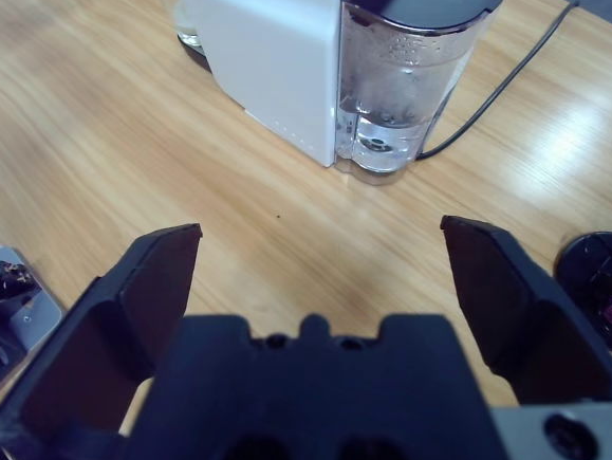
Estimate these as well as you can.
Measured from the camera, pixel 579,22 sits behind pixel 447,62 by 20.9 cm.
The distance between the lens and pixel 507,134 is 33.9 cm.
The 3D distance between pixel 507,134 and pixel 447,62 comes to 20.0 cm.
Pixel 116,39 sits 43.1 cm from the camera.
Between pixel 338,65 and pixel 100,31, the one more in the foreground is pixel 338,65.
